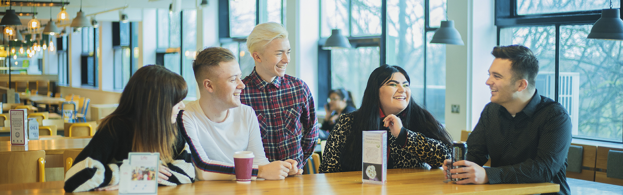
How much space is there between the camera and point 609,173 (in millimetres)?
3986

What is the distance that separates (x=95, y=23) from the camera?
988 centimetres

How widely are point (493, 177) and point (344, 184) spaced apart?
0.62 metres

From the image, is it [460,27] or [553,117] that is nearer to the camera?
[553,117]

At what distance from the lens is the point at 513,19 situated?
5.52 m

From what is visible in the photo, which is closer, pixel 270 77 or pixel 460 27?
pixel 270 77

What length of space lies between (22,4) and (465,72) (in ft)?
27.6

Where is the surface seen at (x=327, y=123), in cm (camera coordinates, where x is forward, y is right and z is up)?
(620, 20, -33)

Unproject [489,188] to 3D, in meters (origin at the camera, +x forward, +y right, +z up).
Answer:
(1.91, 0.70, -0.36)

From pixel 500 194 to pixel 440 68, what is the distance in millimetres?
4671

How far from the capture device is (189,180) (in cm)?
191

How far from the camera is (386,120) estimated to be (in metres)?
2.24

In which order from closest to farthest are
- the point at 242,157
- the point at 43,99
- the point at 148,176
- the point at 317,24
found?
the point at 148,176
the point at 242,157
the point at 317,24
the point at 43,99

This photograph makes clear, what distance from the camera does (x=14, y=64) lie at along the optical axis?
2059 cm

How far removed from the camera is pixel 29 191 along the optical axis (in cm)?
176

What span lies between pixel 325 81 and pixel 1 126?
4716 mm

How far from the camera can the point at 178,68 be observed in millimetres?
11508

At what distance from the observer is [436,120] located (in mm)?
2578

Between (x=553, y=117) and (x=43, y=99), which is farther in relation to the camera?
(x=43, y=99)

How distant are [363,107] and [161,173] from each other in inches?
43.6

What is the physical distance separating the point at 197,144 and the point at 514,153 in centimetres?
140

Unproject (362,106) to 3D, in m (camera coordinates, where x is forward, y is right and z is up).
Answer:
(2.52, 0.27, -0.05)

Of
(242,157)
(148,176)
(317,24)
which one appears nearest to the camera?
(148,176)
